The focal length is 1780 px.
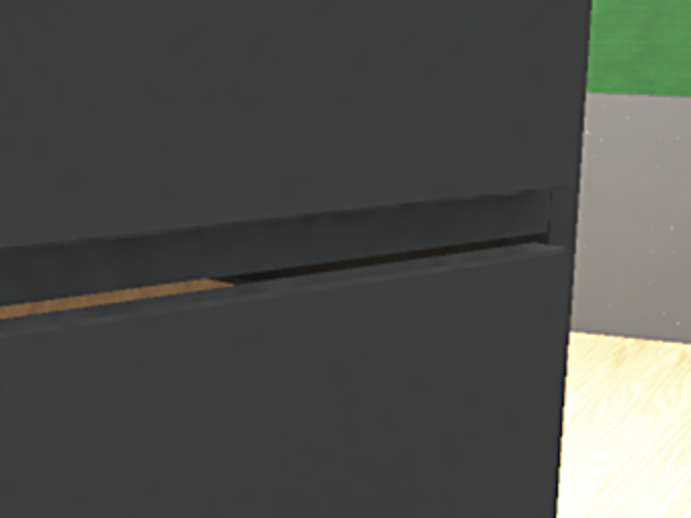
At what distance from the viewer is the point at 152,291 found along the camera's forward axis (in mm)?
541

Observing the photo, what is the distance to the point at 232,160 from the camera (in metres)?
0.357

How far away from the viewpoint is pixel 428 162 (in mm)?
402

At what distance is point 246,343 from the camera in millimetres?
367
